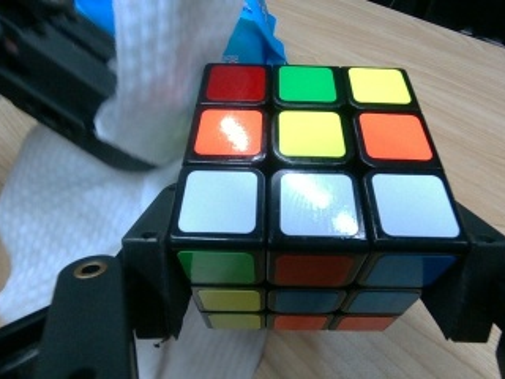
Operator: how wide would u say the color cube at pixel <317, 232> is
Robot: 2 inches
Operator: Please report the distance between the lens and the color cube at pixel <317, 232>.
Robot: 3 inches
